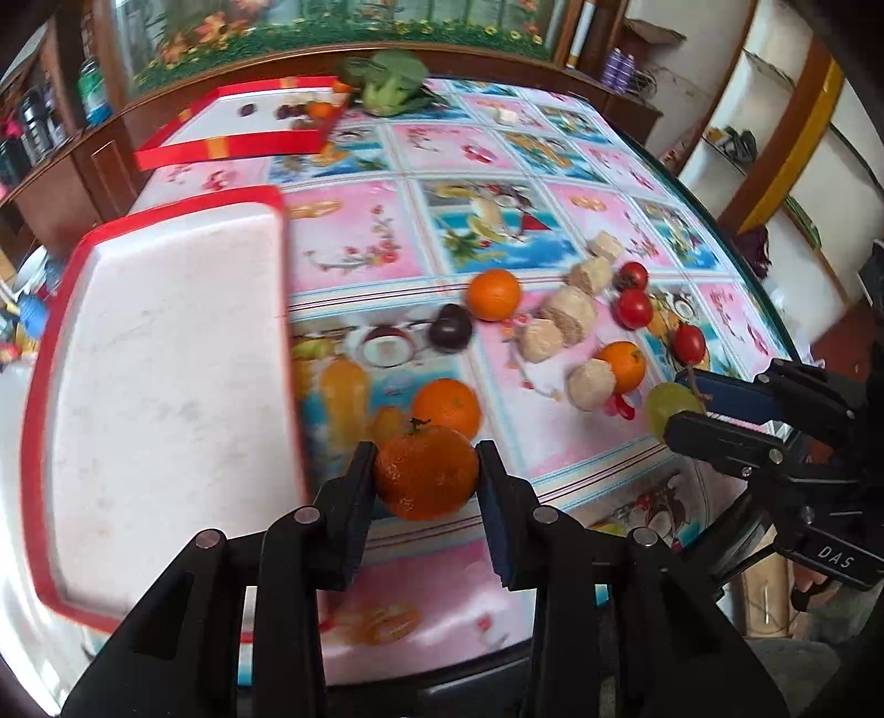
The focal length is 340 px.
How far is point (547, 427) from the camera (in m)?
0.19
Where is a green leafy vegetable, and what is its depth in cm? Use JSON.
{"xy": [390, 83], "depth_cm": 33.0}
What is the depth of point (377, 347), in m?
0.20
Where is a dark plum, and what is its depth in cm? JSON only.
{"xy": [451, 329], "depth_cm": 18.8}
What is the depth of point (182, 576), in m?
0.05
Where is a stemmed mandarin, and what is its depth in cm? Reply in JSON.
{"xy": [427, 470], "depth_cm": 9.8}
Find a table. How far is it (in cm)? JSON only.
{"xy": [553, 166], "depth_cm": 35.1}
